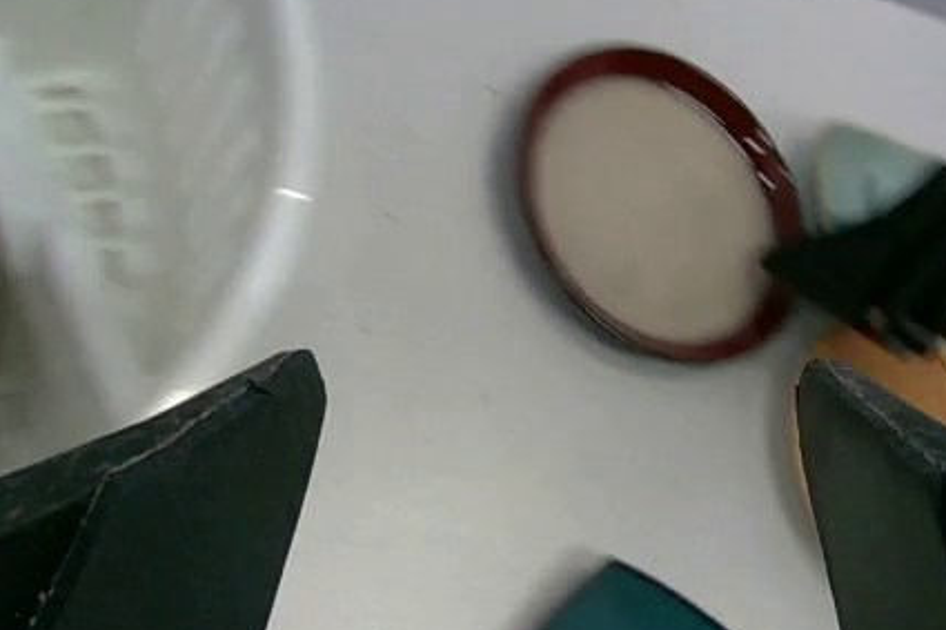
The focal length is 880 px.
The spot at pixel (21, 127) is 3.3 cm above the work surface.
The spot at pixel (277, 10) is 16.0 cm above the work surface.
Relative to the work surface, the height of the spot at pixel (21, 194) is 3.2 cm.
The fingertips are 26.7 cm off the work surface.
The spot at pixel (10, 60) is 3.0 cm above the work surface.
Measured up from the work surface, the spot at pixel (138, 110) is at 1.6 cm.
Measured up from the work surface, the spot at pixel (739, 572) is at 0.0 cm.
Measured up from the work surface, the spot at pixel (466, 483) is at 0.0 cm.
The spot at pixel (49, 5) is 5.1 cm above the work surface.
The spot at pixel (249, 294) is 16.2 cm above the work surface.
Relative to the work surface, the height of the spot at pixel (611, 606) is 2.1 cm.
